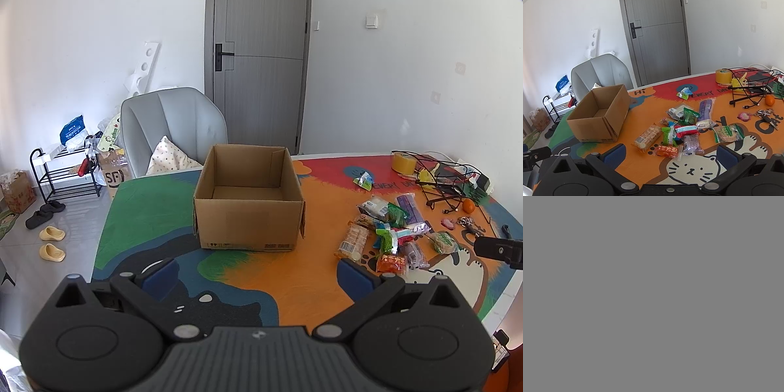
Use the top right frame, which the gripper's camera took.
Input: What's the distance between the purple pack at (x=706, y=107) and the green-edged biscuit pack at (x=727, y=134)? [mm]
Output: Straight line: 110mm.
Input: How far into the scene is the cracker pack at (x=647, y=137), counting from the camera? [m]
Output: About 0.353m from the camera.
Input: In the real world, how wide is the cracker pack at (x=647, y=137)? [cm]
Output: It measures about 3.8cm.
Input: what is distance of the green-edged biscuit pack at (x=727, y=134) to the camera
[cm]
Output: About 32.7cm.
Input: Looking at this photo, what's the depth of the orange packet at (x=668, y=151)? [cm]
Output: The depth is 30.8cm.
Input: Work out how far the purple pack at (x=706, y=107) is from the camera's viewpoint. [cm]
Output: Approximately 40.8cm.
